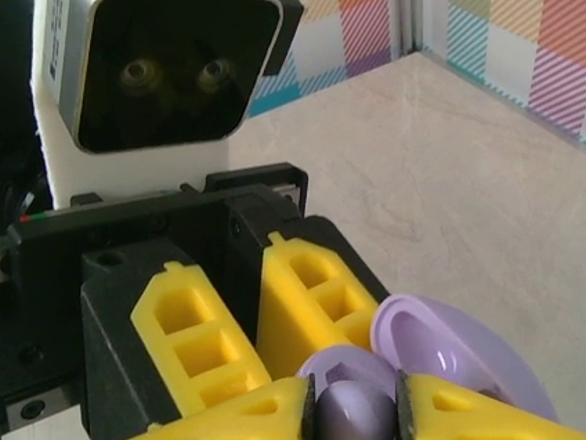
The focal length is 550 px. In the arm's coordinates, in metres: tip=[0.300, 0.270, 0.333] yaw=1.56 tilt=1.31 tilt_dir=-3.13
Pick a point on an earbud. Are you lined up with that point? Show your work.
Earbud: pixel (357, 435)
Spot straight below the gripper: (356, 406)
Gap right in the image ≈ 0.000 m
Gap up in the image ≈ -0.008 m
Image right, in the arm's axes = (cos(yaw), sin(yaw)) = (cos(1.56), sin(1.56)) = (0.011, 1.000)
Image up, in the arm's axes = (-sin(yaw), cos(yaw)) = (-1.000, 0.011)
Move = gap right * image right + gap up * image up = 0.000 * (0.011, 1.000) + (-0.008) * (-1.000, 0.011) = (0.008, 0.000) m
New position = tip + move = (0.300, 0.270) + (0.008, 0.000) = (0.308, 0.270) m
Distance to move = sqrt(0.008^2 + 0.000^2) = 0.008 m
Lined up (within 0.02 m)? 0.008 < 0.02, so yes
